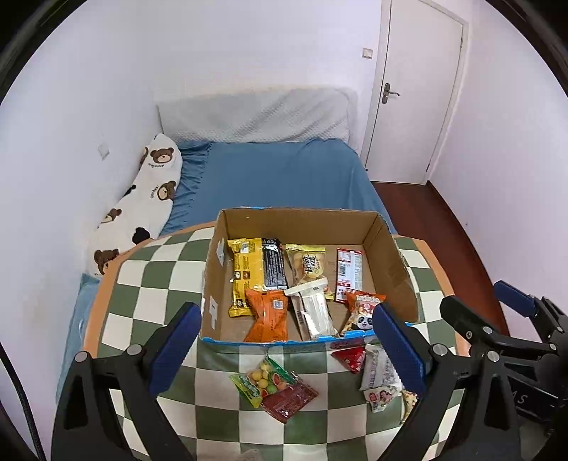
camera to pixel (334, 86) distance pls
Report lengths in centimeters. ~118.5 centimeters.
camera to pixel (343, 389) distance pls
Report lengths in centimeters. ~28.5 centimeters.
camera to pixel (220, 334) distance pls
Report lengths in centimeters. ~31.6 centimeters.
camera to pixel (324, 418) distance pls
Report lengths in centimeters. ~25.7 centimeters.
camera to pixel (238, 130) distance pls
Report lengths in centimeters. ~133.8 centimeters.
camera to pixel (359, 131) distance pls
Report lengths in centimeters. ~145.4 centimeters.
